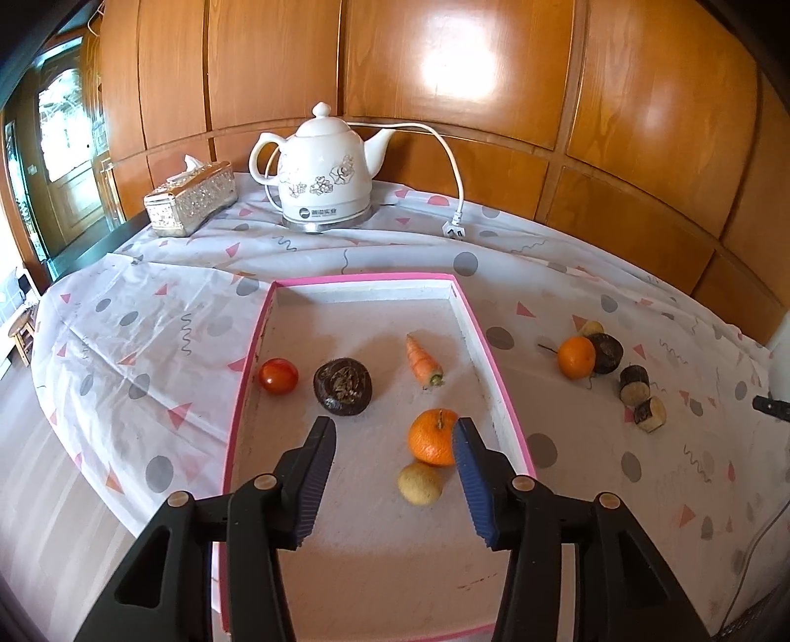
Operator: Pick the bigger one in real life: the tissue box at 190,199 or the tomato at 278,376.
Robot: the tissue box
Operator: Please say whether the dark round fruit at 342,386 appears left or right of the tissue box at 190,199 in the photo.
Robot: right
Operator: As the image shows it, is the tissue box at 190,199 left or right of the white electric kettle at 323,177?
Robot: left
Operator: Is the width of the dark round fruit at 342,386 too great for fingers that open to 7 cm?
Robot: no
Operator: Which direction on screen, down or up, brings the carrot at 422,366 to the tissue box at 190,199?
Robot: up
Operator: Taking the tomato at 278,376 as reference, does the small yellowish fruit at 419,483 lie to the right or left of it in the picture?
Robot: right
